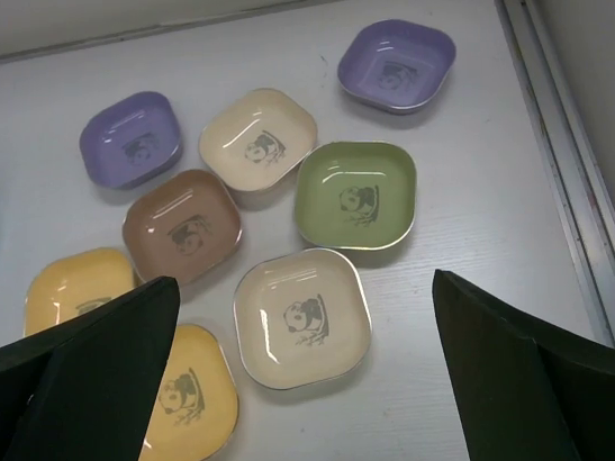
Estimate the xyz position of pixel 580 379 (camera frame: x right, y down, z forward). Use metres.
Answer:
(0.041, 0.022, 0.065)

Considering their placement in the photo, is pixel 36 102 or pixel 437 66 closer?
pixel 437 66

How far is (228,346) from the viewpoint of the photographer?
20.32 inches

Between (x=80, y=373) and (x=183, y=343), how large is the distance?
0.438 meters

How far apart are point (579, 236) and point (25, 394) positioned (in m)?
0.557

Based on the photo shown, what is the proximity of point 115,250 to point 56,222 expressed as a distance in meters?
0.134

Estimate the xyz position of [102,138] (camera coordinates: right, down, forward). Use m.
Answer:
(-0.302, -0.135, 0.660)

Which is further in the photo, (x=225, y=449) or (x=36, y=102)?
(x=36, y=102)

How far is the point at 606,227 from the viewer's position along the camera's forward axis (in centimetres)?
49.6

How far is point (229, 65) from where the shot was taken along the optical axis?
0.691 m

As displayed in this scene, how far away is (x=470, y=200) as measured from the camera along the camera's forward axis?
1.733 feet

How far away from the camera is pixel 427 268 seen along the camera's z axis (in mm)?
506

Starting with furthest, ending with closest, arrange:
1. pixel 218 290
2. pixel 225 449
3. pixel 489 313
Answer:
pixel 218 290
pixel 225 449
pixel 489 313

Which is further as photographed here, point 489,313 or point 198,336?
point 198,336

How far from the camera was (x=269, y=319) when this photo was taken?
516mm

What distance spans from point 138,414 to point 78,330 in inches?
1.35

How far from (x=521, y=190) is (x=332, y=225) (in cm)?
23.0

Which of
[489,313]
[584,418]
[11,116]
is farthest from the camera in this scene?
[11,116]

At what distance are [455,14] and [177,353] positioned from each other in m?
0.607

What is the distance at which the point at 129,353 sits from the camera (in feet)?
0.371

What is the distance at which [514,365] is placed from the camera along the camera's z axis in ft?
0.285

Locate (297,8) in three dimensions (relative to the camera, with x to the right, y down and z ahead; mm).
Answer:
(-16, -360, 714)

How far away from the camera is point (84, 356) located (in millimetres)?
93
